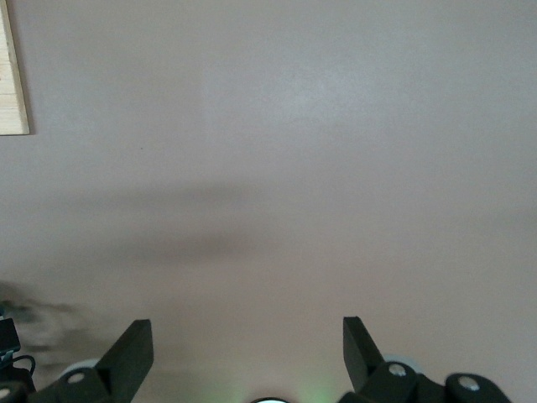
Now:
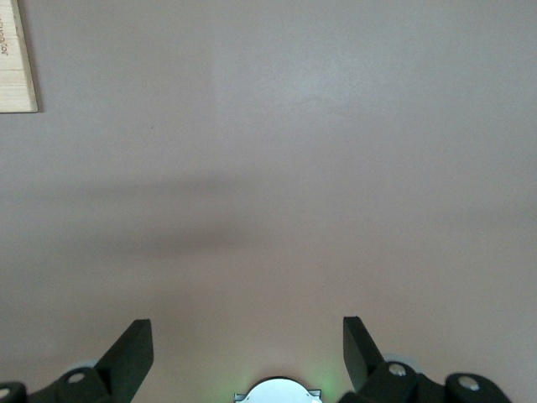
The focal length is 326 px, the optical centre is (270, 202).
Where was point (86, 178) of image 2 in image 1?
[76, 198]
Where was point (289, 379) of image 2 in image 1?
[283, 401]
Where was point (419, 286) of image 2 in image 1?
[413, 305]
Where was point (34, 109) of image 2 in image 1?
[26, 131]
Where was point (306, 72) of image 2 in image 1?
[294, 93]
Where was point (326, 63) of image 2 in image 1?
[313, 83]
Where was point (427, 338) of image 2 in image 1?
[422, 358]
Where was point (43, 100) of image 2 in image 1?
[35, 122]
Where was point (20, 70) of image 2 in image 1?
[12, 94]
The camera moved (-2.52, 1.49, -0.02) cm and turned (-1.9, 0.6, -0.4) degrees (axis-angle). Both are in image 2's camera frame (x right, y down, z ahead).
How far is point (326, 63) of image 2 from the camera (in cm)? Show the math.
Same point in image 1: (313, 83)
Lens distortion: small
Without the rotation = (313, 83) rotated by (1.9, -0.6, 0.4) degrees = (311, 71)
Shift in x = 311 - 326 = -15 px
Pixels from centre = 311 - 270 = 41 px
Depth = (focal length * move right - pixels from centre * move ahead) / shift = (326 * (-2.52) - 41 * (-0.02)) / (-15) = (-821.52 - (-0.82)) / (-15) = -820.7 / (-15) = 54.7 cm
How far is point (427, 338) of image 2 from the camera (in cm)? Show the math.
Same point in image 1: (422, 358)
Lens distortion: small
Without the rotation = (422, 358) rotated by (1.9, -0.6, 0.4) degrees = (415, 345)
Shift in x = 415 - 427 = -12 px
Pixels from centre = 415 - 270 = 145 px
Depth = (focal length * move right - pixels from centre * move ahead) / shift = (326 * (-2.52) - 145 * (-0.02)) / (-12) = (-821.52 - (-2.9)) / (-12) = -818.62 / (-12) = 68.2 cm
